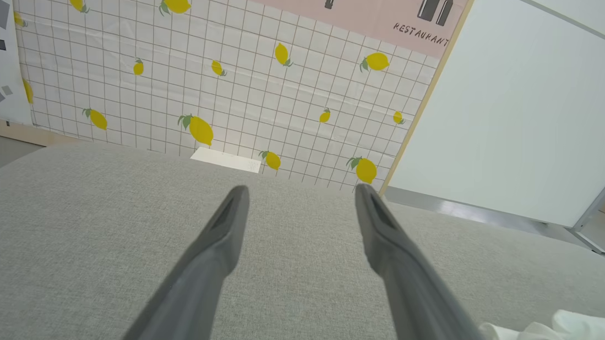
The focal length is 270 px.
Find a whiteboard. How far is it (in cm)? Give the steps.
Pixel: (527, 136)
Edge pixels: (494, 209), (579, 28)
Apparent span = sqrt((579 - 494)^2 + (209 - 28)^2) = 200 px
Physical span ≈ 74.2 cm
Depth = focal length * physical span / apparent span = 270 * 74.2 / 200 = 100.2 cm
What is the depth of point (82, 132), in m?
0.877
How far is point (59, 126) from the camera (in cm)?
86.8
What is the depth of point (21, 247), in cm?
21.3
